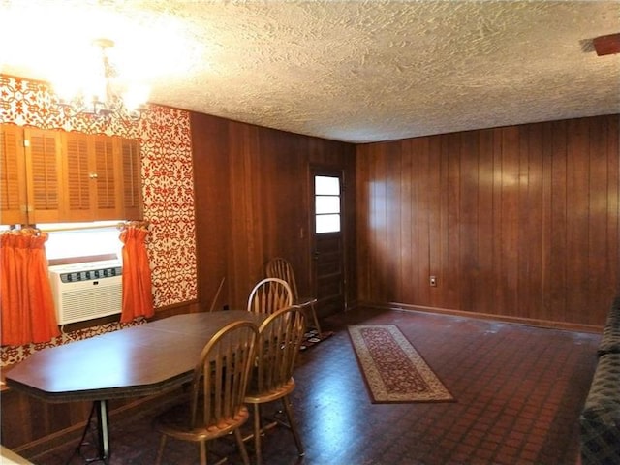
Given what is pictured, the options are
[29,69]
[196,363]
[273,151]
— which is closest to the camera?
[196,363]

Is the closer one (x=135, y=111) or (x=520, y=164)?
(x=135, y=111)

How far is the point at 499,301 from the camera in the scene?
18.2 feet

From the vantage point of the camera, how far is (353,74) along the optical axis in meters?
3.06

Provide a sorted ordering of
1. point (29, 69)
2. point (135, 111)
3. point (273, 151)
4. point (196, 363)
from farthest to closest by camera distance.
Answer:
point (273, 151), point (135, 111), point (29, 69), point (196, 363)

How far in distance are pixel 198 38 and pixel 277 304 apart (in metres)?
2.16

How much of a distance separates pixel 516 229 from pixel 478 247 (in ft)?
1.67

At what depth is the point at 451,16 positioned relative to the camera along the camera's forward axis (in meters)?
2.17

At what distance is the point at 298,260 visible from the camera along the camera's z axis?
5.43 m

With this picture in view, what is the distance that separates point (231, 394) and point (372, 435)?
1.14 meters

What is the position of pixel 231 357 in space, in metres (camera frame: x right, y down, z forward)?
(-0.39, 0.63, 2.22)

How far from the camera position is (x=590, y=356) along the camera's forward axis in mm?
4219

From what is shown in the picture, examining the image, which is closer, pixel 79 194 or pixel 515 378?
pixel 79 194

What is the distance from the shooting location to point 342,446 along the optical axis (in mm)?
2803

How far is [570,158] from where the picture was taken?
4996 mm

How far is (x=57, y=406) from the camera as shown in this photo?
9.89ft

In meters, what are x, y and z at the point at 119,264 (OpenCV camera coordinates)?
(-1.46, 0.25, 3.42)

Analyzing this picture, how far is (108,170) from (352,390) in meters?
2.57

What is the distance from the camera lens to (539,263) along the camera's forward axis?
5246 mm

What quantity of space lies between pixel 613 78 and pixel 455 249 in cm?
282

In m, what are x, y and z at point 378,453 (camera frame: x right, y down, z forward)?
(0.41, 1.34, 2.70)

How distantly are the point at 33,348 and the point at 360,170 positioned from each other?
4.73 metres

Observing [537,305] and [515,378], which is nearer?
[515,378]
